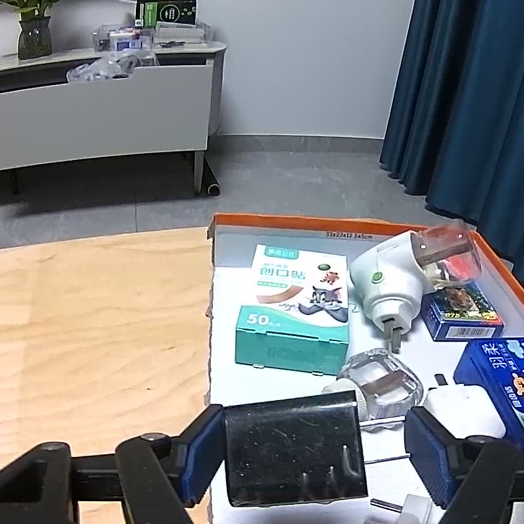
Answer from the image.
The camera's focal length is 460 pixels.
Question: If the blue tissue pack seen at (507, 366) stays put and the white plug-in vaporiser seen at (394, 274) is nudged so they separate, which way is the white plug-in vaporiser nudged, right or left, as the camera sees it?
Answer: Left.

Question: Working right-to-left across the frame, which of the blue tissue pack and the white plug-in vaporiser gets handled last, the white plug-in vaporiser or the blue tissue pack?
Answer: The white plug-in vaporiser.

